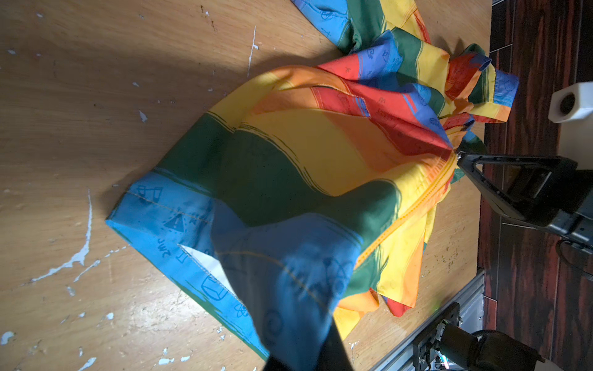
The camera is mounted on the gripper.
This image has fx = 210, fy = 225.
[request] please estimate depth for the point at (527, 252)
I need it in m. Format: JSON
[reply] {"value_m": 0.557}
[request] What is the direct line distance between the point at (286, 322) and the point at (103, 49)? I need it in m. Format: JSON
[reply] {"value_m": 0.197}
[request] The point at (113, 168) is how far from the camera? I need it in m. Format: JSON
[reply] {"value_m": 0.147}
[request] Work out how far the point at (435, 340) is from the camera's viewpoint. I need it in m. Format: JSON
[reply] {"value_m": 0.433}
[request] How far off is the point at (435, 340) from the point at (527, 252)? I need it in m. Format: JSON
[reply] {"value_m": 0.374}
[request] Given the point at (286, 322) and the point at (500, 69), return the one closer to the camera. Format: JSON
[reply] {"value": "point at (286, 322)"}
